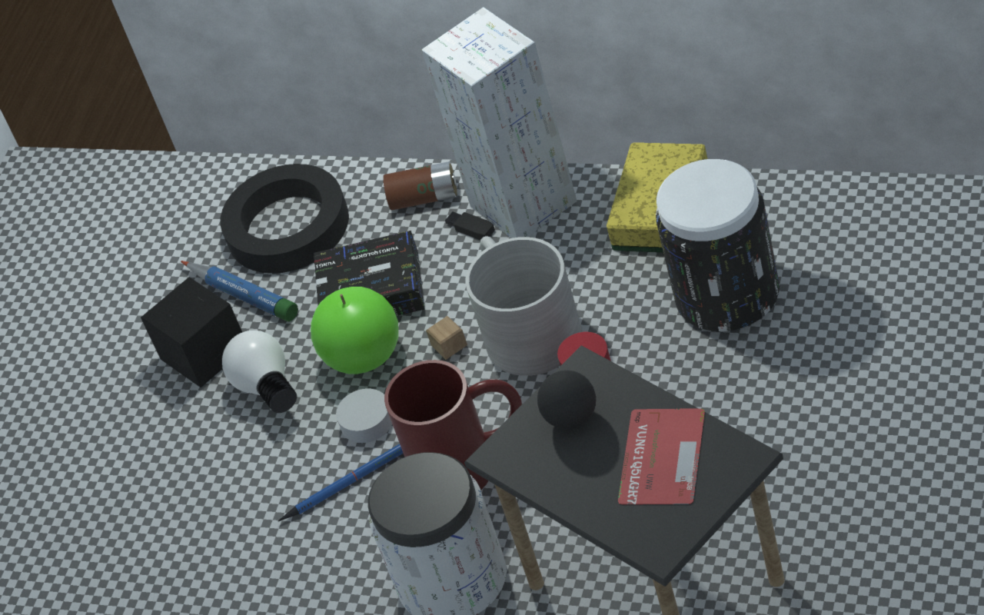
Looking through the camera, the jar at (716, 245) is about 1.92 m away.
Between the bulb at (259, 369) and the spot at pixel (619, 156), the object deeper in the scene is the spot at pixel (619, 156).
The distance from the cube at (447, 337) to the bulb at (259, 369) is 0.16 m.
